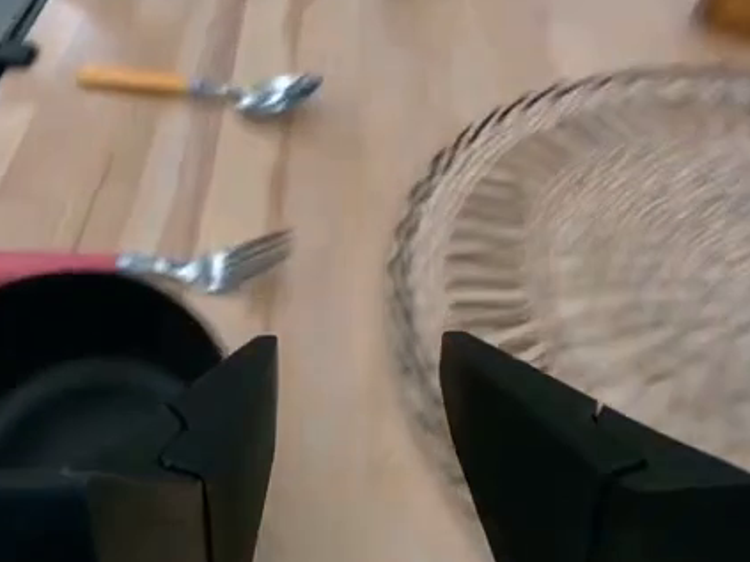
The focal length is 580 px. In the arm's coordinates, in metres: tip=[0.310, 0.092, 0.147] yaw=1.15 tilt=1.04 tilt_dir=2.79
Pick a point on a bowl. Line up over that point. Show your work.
Bowl: pixel (16, 398)
Where the gripper would land: (375, 546)
Error right in the picture ≈ -0.166 m
Error up in the picture ≈ 0.066 m
Picture right, in the arm's axes = (cos(yaw), sin(yaw)) = (cos(1.15), sin(1.15)) = (0.408, 0.913)
Picture up, in the arm's axes = (-sin(yaw), cos(yaw)) = (-0.913, 0.408)
Move = error right · picture right + error up · picture up = -0.166 · (0.408, 0.913) + 0.066 · (-0.913, 0.408) = (-0.128, -0.125) m
Target = tip + move = (0.310, 0.092) + (-0.128, -0.125) = (0.182, -0.033) m
Distance to move = √((-0.128)² + (-0.125)²) = 0.179 m
Lined up already (within 0.02 m)? 0.179 ≥ 0.02, so no
